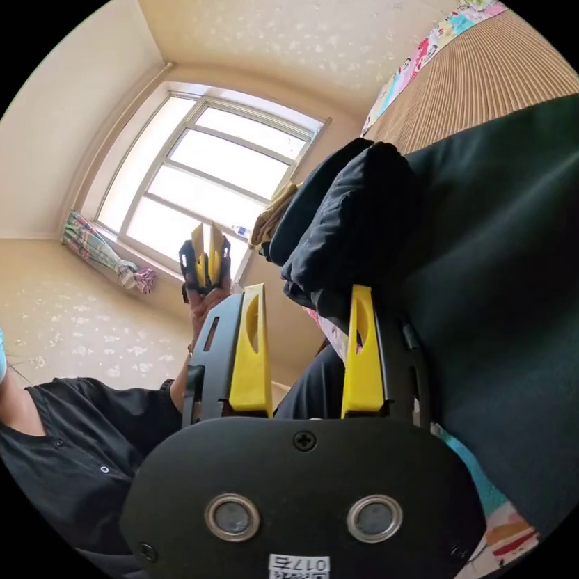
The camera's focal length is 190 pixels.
In the comparison between the surface at (178, 361) and the surface at (143, 261), the closer to the camera is the surface at (178, 361).
The camera sees the surface at (294, 152) at a depth of 1.79 m.
Looking through the camera, the surface at (252, 207) is about 1.84 m away.
